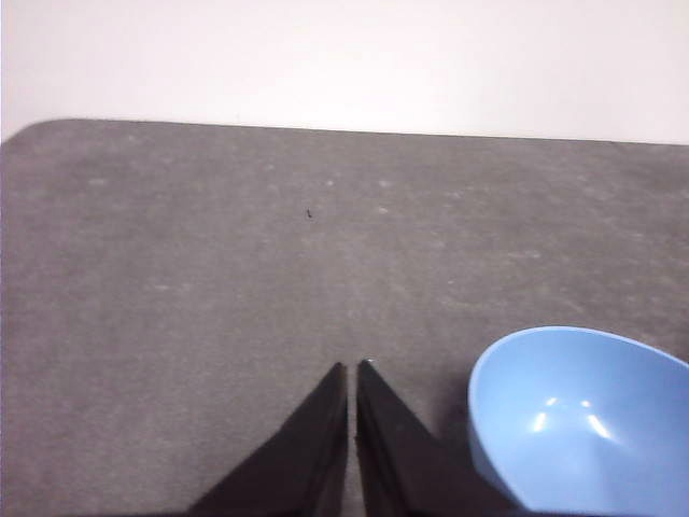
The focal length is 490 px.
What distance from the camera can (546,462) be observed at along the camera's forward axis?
0.837ft

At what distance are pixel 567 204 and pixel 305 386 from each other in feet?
1.344

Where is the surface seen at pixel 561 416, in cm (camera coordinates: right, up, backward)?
(11.6, -8.7, -27.3)

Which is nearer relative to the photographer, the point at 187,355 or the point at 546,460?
the point at 546,460

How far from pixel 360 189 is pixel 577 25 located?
16.67 inches

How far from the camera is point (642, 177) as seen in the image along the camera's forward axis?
664 mm

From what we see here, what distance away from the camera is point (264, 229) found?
445 millimetres

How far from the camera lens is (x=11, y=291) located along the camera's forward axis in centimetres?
33.7

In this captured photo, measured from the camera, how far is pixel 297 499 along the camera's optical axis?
0.070 m

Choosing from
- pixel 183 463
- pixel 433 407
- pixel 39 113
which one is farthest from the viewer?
pixel 39 113

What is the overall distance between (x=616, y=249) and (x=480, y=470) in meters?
0.349

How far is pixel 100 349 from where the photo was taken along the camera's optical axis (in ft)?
0.974

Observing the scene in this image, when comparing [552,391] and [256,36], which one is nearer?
[552,391]

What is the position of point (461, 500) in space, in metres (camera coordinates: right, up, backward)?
(0.015, -0.033, -0.068)

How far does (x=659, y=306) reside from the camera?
0.394 metres

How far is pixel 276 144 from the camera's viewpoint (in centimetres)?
64.8

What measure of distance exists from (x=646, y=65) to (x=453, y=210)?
468 millimetres

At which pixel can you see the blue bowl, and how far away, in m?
(586, 425), 0.270 m
